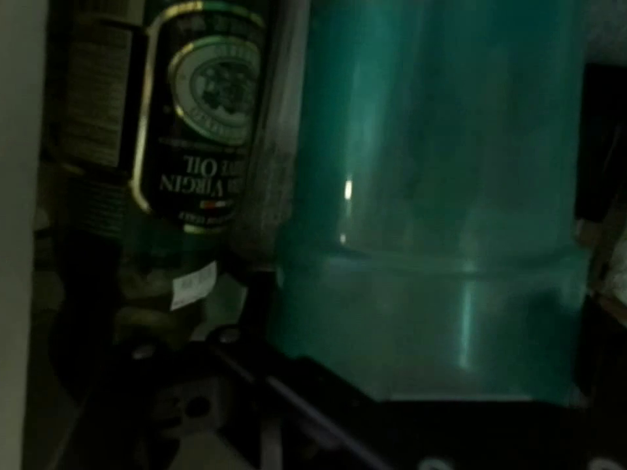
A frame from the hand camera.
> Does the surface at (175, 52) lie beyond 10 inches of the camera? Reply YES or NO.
NO
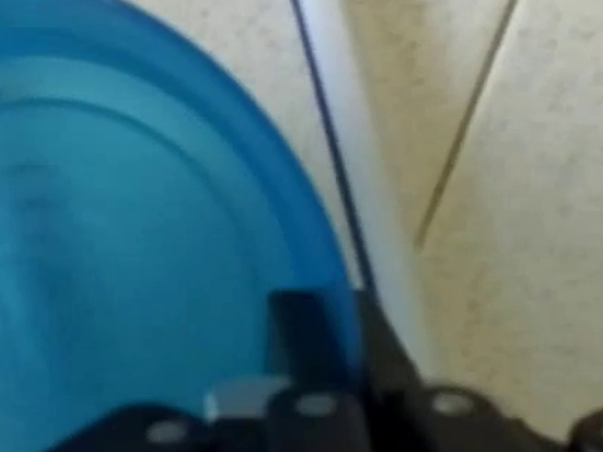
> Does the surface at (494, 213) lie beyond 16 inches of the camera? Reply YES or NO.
NO
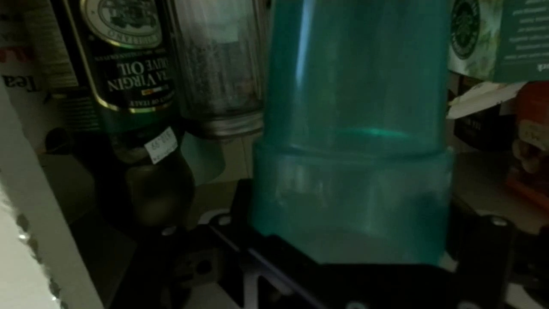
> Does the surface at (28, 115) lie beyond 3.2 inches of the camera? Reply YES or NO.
YES
